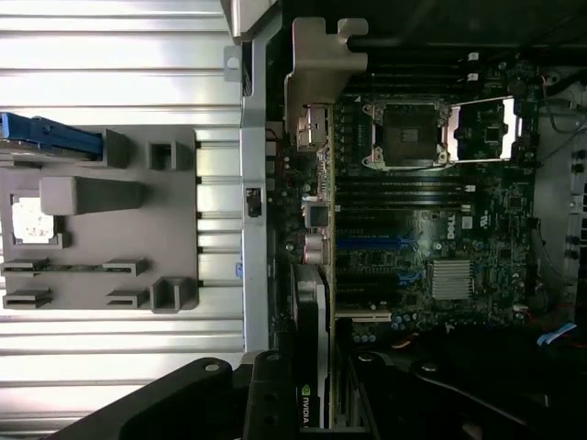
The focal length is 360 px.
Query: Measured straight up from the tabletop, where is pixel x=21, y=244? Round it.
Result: 0.02 meters
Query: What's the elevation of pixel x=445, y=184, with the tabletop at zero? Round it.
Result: 0.02 meters
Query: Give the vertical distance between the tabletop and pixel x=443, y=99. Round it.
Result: 0.02 meters
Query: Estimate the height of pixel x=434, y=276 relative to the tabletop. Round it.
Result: 0.02 meters
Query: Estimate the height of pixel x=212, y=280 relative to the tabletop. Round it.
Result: 0.00 meters
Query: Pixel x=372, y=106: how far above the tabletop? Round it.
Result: 0.02 meters
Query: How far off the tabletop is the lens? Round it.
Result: 0.41 meters
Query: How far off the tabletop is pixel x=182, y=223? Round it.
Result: 0.00 meters
